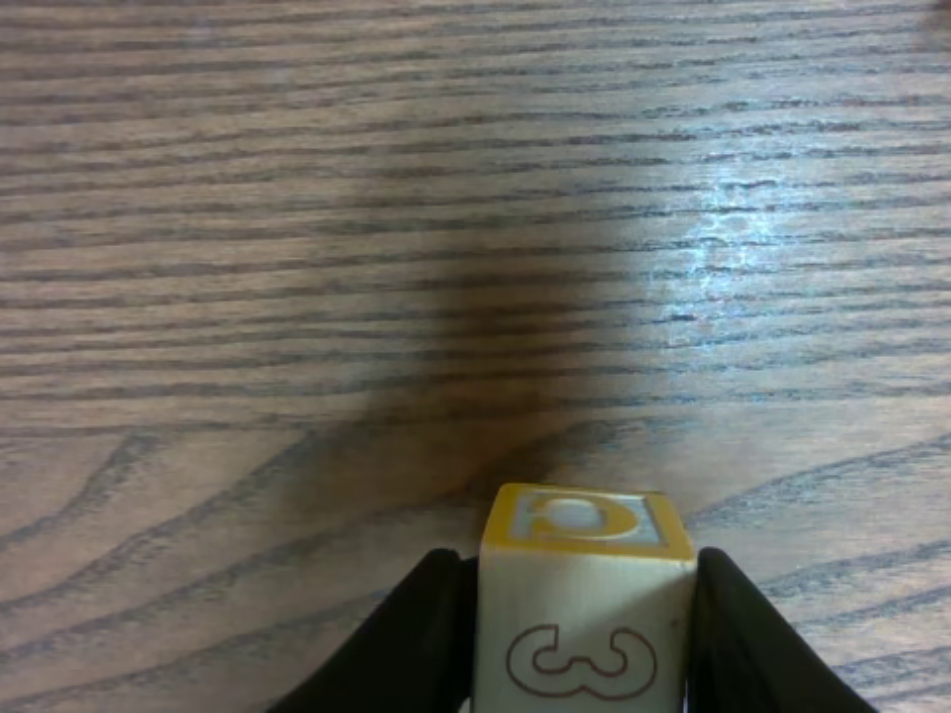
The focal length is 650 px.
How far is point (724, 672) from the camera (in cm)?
7.0
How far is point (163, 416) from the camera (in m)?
0.116
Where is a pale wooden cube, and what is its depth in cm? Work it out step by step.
Pixel: (587, 553)
Opposite edges: (479, 597), (689, 608)
Size in pixels = sqrt((689 - 479)^2 + (608 - 597)^2) = 210 px
True size ≈ 2.7 cm
Distance from the camera = focal length * true size / size in pixels = 650 * 2.7 / 210 = 8.4 cm
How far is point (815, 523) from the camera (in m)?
0.114
